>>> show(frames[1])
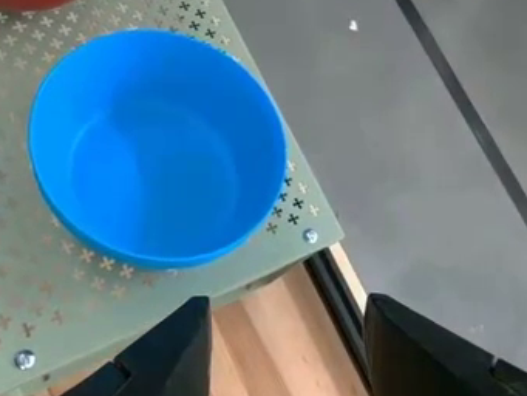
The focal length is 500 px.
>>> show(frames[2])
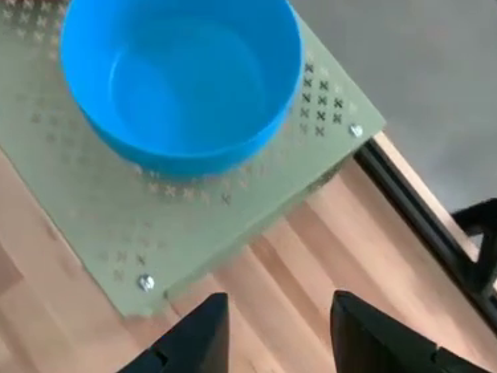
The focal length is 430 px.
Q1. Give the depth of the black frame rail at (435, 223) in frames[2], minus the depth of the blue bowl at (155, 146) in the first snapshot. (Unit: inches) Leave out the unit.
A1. 5.7

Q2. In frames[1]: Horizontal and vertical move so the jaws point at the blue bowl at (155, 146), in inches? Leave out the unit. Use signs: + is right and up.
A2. (-2.3, 0.1)

